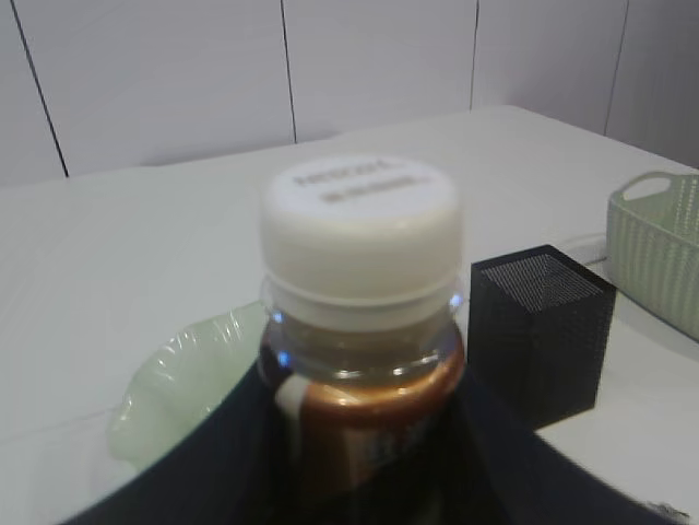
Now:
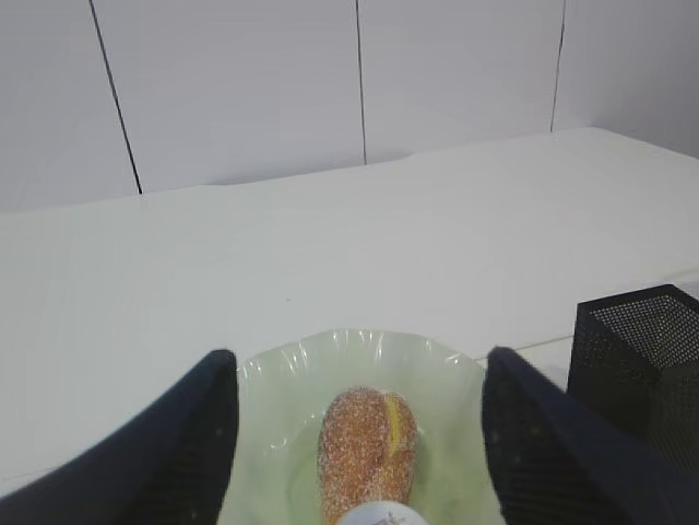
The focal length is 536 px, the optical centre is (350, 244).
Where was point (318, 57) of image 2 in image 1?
[243, 38]
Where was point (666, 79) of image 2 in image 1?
[572, 59]
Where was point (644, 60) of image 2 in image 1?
[552, 41]
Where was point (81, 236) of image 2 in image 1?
[6, 224]
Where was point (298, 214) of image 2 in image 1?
[230, 195]
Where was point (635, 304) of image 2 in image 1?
[519, 264]
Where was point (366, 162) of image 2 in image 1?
[296, 141]
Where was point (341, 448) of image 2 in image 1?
hidden
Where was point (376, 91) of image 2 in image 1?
[302, 72]
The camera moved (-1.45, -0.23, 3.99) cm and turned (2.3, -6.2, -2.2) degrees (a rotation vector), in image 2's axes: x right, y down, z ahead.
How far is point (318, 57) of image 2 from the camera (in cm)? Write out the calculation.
Same point in image 1: (243, 38)
Lens distortion: small
With the camera's turn undone = (243, 38) rotated by (-2.3, 6.2, 2.2) degrees = (311, 62)
Parallax in x = 311 - 318 = -7 px, too small to triangulate
Depth by eye: about 88.8 cm
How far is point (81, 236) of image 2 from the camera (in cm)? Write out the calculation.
Same point in image 1: (6, 224)
Lens distortion: small
With the camera's turn undone = (6, 224) rotated by (-2.3, 6.2, 2.2) degrees = (84, 235)
Parallax in x = 84 - 81 = 3 px, too small to triangulate
Depth by eye: about 79.0 cm
